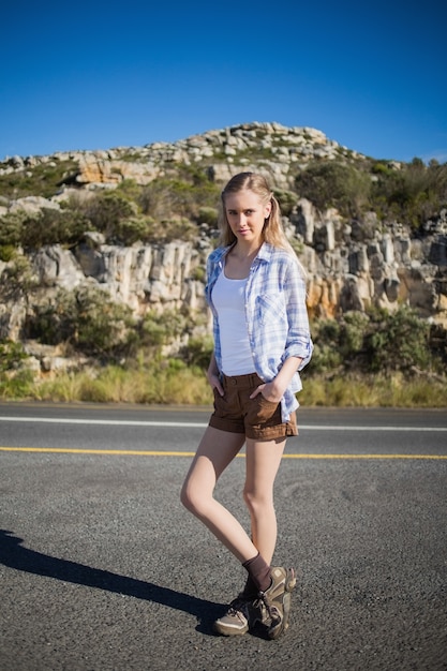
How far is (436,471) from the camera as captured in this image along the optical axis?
19.8ft

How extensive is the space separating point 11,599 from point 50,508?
145 cm

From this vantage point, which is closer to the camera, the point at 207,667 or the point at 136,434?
the point at 207,667

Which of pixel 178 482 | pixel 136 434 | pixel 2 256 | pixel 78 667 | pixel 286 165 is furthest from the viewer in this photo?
pixel 286 165

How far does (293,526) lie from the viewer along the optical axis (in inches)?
169

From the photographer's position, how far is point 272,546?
2957 millimetres

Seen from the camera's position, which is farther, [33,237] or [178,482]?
[33,237]

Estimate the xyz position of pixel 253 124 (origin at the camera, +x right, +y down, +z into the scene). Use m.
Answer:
(3.20, -22.45, 60.09)

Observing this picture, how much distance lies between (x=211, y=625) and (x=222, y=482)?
8.18 feet

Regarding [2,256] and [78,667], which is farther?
[2,256]

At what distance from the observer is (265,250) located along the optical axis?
9.39 feet

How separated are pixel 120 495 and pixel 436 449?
4232 mm

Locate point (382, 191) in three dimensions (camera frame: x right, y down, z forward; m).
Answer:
(8.09, -7.36, 28.77)

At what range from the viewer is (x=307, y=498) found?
4965mm

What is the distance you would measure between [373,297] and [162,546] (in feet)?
58.9

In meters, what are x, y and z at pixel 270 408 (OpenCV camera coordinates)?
(0.23, 0.36, 2.76)

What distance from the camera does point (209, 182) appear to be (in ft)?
109

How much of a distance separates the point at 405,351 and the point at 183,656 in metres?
15.6

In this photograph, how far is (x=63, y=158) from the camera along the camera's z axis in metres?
47.8

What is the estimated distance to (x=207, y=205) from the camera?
26.4 meters

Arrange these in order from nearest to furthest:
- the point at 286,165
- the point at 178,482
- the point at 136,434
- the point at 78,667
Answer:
the point at 78,667 → the point at 178,482 → the point at 136,434 → the point at 286,165

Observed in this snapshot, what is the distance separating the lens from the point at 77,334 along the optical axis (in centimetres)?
1694

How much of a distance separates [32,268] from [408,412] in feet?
42.0
